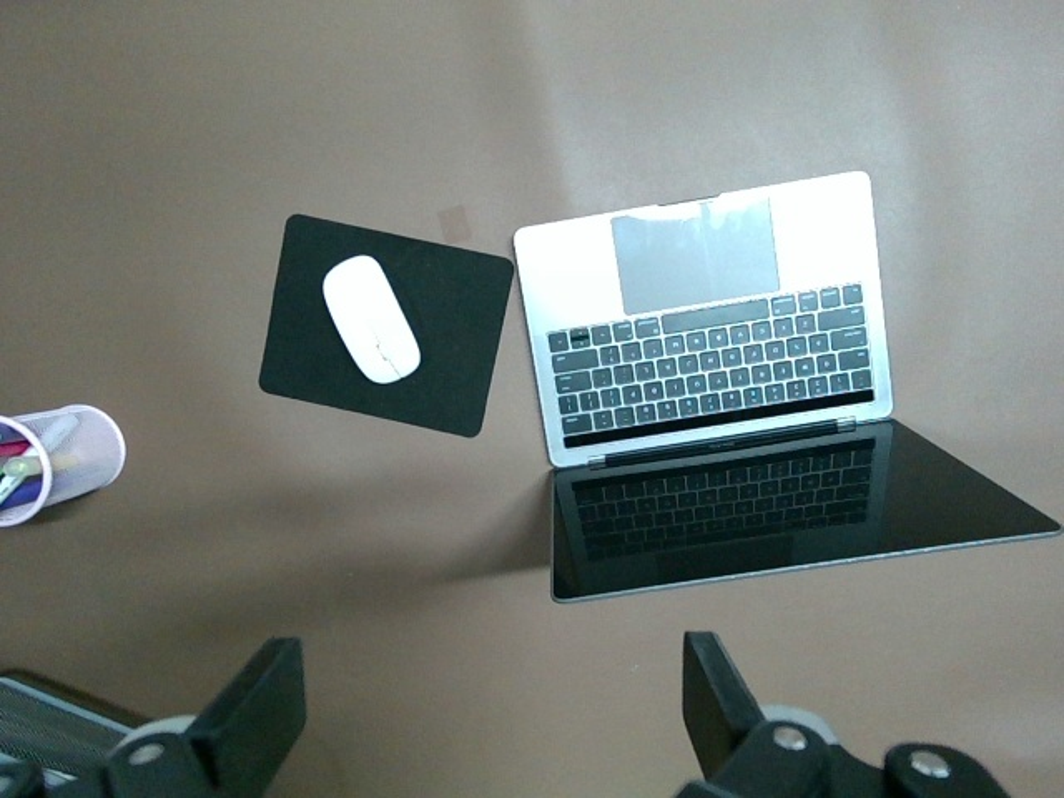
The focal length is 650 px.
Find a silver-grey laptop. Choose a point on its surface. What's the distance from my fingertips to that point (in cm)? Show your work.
Where the fingertips would meet: at (496, 649), depth ≈ 16.4 cm
Silver-grey laptop: at (695, 323), depth ≈ 55.4 cm
Ahead = object depth − fingertip depth = 55.4 − 16.4 = 39.0 cm
Right of the fingertips ≈ 14.7 cm
Down from the fingertips ≈ -13.3 cm
Total distance = √(ahead² + right² + down²) = √(39.0² + 14.7² + (-13.3)²) = 43.7 cm
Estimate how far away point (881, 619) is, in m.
0.581
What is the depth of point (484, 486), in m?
0.584
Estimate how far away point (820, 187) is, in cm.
53.8
